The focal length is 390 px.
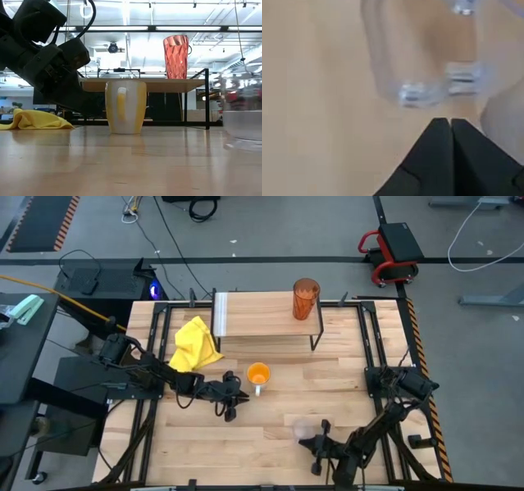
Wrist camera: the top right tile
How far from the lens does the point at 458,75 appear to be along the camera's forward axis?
154mm

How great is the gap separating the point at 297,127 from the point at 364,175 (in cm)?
3.5

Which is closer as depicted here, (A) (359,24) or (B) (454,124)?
(B) (454,124)

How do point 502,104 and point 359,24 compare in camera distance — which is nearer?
point 502,104

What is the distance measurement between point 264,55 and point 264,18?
29mm

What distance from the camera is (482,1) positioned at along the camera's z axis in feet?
0.611

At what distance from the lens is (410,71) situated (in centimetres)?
16.2

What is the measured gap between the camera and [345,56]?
0.570ft

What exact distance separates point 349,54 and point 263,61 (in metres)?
0.039

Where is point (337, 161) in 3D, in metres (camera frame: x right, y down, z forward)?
(-0.019, 0.022, 0.139)

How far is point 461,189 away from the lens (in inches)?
3.34

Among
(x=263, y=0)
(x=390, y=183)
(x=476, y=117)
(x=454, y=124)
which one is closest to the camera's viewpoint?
(x=390, y=183)

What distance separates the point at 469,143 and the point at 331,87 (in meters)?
0.087

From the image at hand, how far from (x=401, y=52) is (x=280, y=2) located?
3.11 inches

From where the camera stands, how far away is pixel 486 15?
17.8 cm

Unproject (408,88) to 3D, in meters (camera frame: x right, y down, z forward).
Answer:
(0.007, -0.004, 0.156)

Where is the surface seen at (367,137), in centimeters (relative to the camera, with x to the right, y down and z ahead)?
(-0.9, 1.4, 14.5)

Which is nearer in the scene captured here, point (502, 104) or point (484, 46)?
point (502, 104)

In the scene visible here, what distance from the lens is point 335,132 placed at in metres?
0.148

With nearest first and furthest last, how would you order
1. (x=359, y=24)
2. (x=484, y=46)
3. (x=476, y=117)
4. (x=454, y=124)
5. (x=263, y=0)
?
1. (x=454, y=124)
2. (x=476, y=117)
3. (x=484, y=46)
4. (x=359, y=24)
5. (x=263, y=0)

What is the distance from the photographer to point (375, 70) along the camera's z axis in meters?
0.161

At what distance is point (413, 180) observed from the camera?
0.233 ft

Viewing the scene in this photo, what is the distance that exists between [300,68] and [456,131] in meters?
0.096
